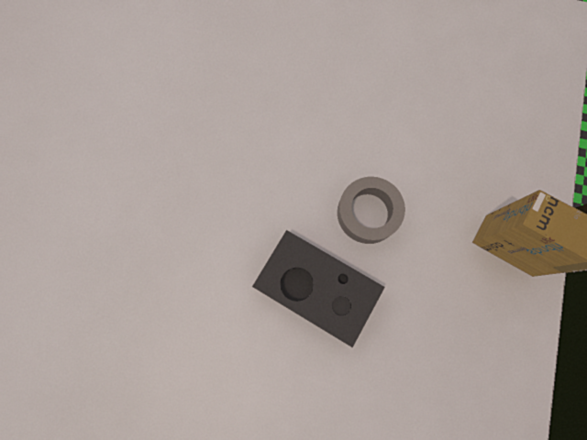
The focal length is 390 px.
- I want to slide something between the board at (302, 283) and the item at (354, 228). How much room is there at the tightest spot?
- ~2.3 cm
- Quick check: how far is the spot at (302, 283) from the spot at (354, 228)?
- ~5.8 cm
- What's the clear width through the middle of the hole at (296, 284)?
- ~2.5 cm
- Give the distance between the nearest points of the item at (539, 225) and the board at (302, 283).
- ~8.3 cm
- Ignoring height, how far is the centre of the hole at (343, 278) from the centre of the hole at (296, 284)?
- ~3.4 cm
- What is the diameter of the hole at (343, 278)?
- ~0.8 cm
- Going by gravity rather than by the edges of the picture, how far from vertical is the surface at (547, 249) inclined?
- ~0 deg
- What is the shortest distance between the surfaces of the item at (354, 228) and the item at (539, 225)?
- ~6.0 cm
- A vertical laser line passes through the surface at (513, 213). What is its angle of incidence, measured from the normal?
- ~90 deg
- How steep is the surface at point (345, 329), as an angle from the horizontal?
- ~0 deg
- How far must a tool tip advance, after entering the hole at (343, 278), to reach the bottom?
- ~1.1 cm
